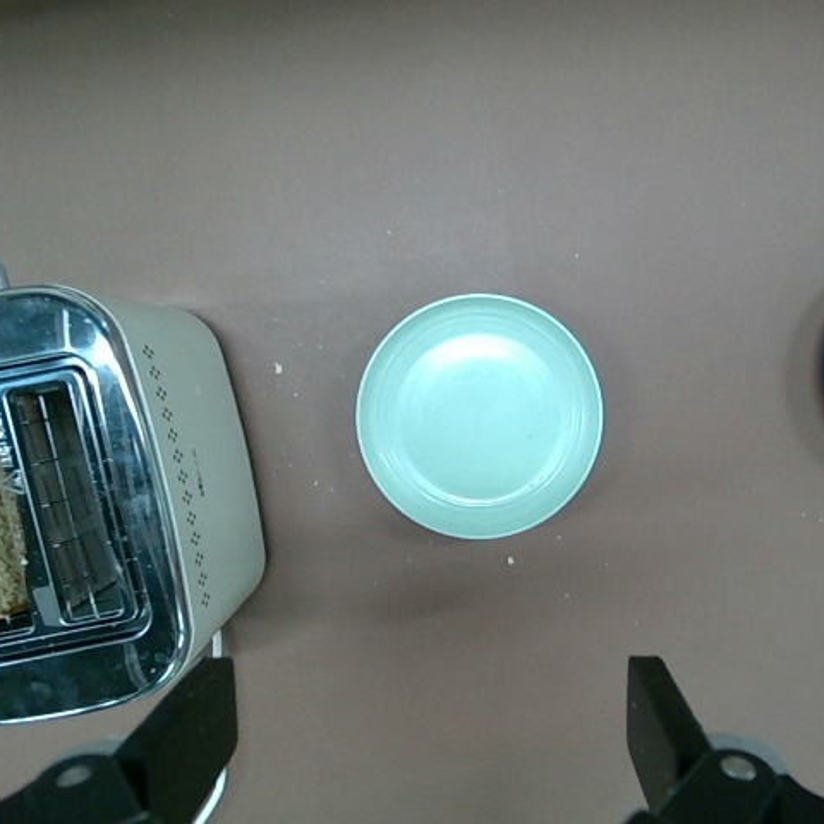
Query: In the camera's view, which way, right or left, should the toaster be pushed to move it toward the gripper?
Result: Right
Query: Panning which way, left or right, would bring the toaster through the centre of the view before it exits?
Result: Left
